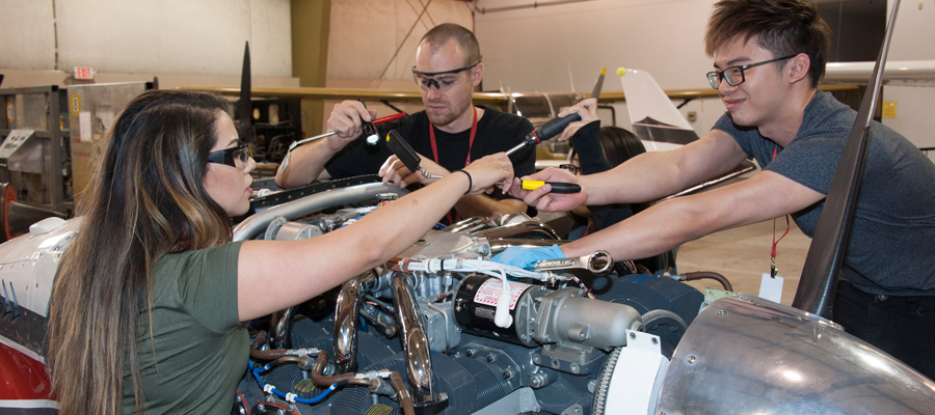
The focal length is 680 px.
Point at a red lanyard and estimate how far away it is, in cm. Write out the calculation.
Pixel: (774, 237)
Endpoints: (775, 277), (777, 145)
Size in the image = sqrt((777 - 775)^2 + (277 - 145)^2) = 132 px
Actual size ≈ 30.6 cm
Depth = focal length * actual size / size in the image = 680 * 30.6 / 132 = 157.6 cm
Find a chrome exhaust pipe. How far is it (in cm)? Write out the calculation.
Pixel: (413, 341)
Endpoints: (399, 273), (426, 405)
Size in the image = sqrt((426 - 399)^2 + (405 - 273)^2) = 135 px
Actual size ≈ 24.5 cm
Depth = focal length * actual size / size in the image = 680 * 24.5 / 135 = 123.4 cm
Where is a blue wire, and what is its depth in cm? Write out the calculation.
Pixel: (284, 394)
Endpoints: (247, 365), (324, 397)
Size in the image = sqrt((324 - 247)^2 + (397 - 365)^2) = 83 px
Actual size ≈ 16.1 cm
Depth = focal length * actual size / size in the image = 680 * 16.1 / 83 = 131.9 cm
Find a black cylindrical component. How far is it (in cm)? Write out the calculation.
Pixel: (485, 307)
Endpoints: (457, 289), (527, 340)
Size in the image = sqrt((527 - 457)^2 + (340 - 289)^2) = 87 px
Actual size ≈ 16.2 cm
Depth = focal length * actual size / size in the image = 680 * 16.2 / 87 = 126.6 cm
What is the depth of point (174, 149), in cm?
112.2
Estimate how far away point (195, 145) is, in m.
1.143
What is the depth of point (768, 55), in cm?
146.0
